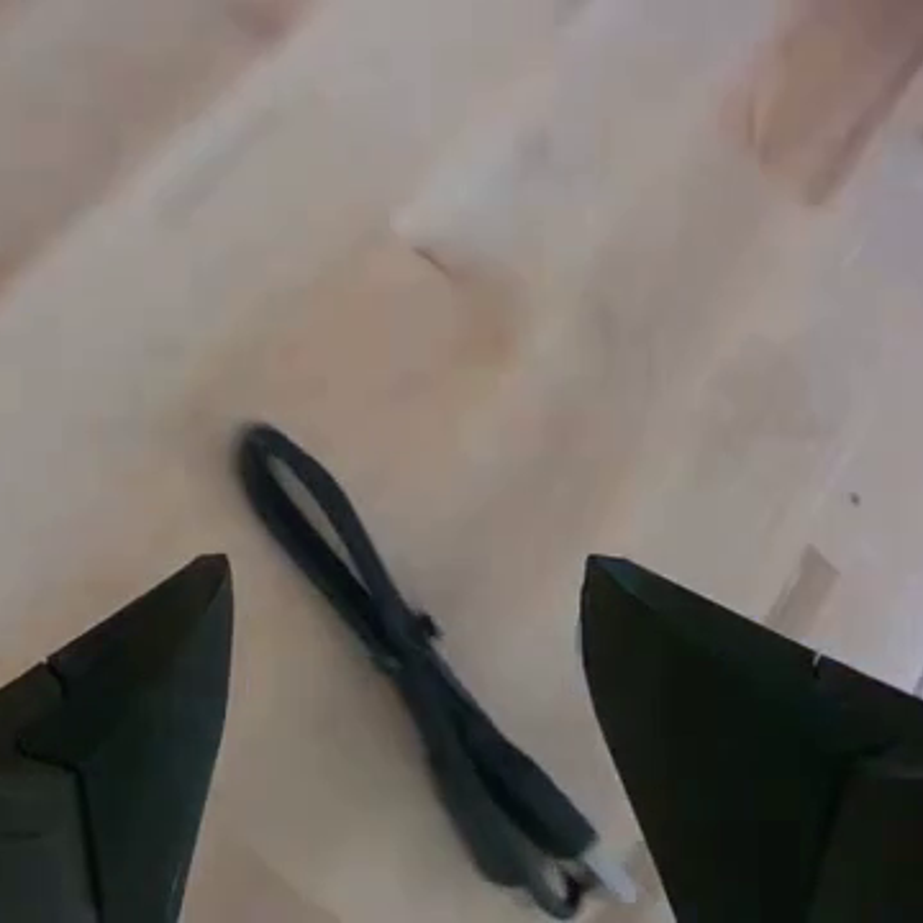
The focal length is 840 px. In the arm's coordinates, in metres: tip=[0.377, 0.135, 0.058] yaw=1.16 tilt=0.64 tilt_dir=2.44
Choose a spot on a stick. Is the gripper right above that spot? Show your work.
Stick: pixel (414, 665)
Spot straight below the gripper: (327, 628)
Error right in the picture ≈ 0.016 m
Error up in the picture ≈ -0.008 m
Picture right, in the arm's axes = (cos(yaw), sin(yaw)) = (cos(1.16), sin(1.16)) = (0.399, 0.917)
Picture up, in the arm's axes = (-sin(yaw), cos(yaw)) = (-0.917, 0.399)
Move = error right × picture right + error up × picture up = 0.016 × (0.399, 0.917) + (-0.008) × (-0.917, 0.399) = (0.014, 0.011) m
New position = tip + move = (0.377, 0.135) + (0.014, 0.011) = (0.391, 0.146) m
Distance to move = √(0.014² + 0.011²) = 0.018 m
Lined up (within 0.02 m)? 0.018 < 0.02, so yes
